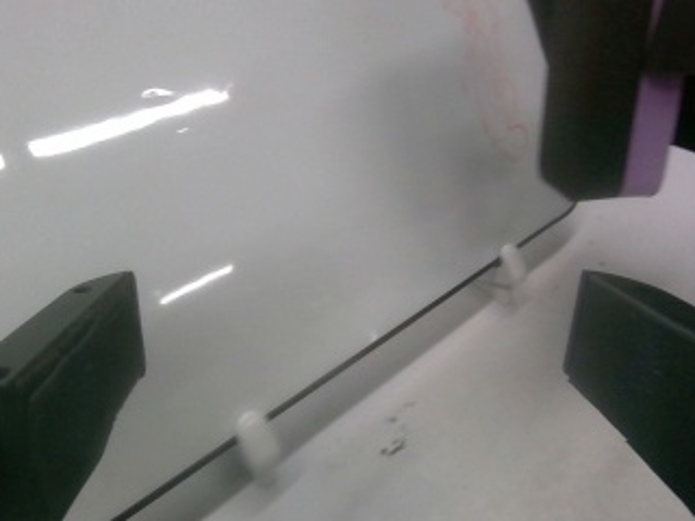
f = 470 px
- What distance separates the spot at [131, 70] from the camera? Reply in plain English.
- It's about 6.1in away.
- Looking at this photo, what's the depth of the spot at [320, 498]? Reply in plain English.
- I'd estimate 7.3in.
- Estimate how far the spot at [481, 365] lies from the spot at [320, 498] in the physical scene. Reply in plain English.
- Around 4.2in.
